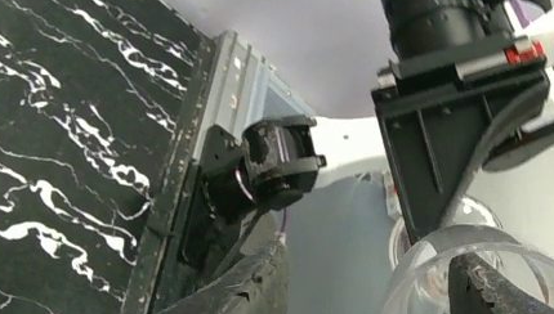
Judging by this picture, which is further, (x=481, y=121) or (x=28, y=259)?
(x=28, y=259)

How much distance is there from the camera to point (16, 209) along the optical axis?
0.494 metres

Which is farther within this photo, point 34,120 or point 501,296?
point 34,120

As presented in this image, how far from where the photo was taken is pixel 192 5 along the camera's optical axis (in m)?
0.804

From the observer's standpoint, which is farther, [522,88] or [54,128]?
[54,128]

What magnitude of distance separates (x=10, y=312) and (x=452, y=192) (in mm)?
346

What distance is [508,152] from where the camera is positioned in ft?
1.895

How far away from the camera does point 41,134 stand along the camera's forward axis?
0.544 metres

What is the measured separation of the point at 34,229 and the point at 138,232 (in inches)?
3.98

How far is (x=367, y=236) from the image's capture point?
90.1cm

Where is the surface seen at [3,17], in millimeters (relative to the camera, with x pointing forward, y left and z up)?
(570, 250, 129)

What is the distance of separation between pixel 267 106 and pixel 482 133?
0.559 meters

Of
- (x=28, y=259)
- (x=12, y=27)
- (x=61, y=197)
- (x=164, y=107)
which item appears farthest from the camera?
(x=164, y=107)

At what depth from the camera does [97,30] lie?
0.654m

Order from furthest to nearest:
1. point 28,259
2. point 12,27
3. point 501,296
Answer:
point 12,27 → point 28,259 → point 501,296

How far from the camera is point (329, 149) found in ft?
1.911

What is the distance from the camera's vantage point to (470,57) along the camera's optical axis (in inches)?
11.97

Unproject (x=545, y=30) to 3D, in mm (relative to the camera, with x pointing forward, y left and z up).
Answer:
(303, -155, 74)

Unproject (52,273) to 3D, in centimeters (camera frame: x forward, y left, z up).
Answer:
(49.0, 18.1, -9.7)

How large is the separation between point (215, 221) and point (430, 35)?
0.380 m

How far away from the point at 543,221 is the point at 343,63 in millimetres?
2034

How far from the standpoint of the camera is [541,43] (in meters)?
0.308

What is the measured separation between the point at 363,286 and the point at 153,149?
0.386m
